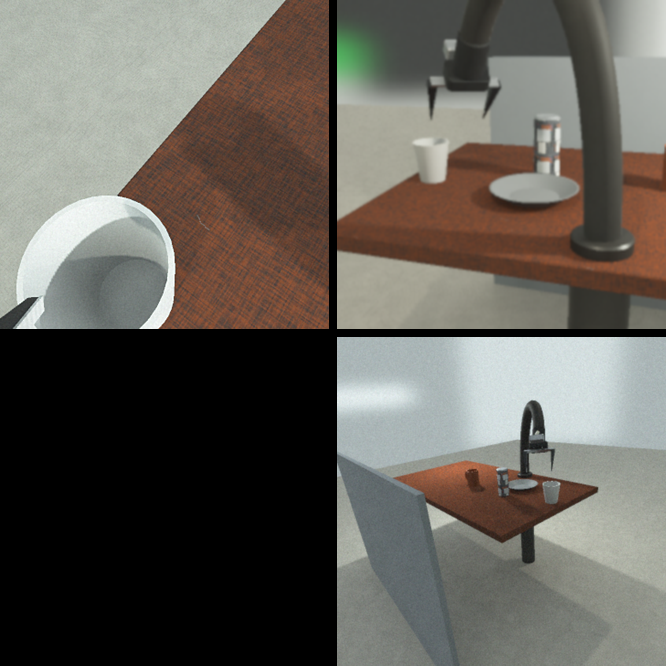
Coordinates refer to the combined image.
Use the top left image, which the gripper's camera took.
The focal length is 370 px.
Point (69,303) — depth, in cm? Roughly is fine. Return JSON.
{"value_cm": 21}
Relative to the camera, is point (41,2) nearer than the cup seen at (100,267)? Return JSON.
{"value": false}
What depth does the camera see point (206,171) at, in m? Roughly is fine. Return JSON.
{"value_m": 0.28}
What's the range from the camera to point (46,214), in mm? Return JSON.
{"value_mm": 968}
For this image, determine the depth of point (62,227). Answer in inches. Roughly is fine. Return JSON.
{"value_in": 8}
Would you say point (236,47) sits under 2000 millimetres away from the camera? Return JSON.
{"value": true}
